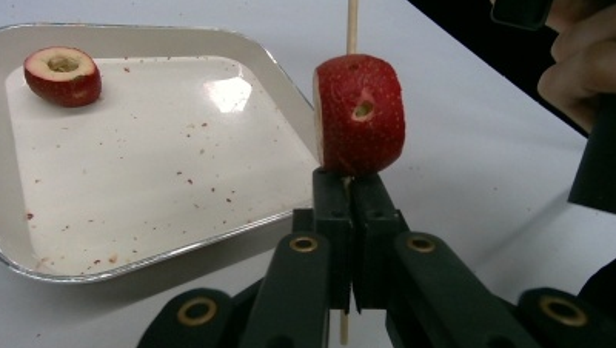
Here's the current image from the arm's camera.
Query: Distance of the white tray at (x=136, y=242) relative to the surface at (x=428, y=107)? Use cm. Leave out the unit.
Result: 25.4
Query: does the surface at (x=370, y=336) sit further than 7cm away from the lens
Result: Yes.
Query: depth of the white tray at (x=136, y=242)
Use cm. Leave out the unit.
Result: 13.2
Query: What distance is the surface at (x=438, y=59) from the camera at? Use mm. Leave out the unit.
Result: 379
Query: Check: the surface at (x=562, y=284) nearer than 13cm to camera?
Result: No.
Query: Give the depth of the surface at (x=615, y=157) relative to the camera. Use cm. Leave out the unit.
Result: 10.4
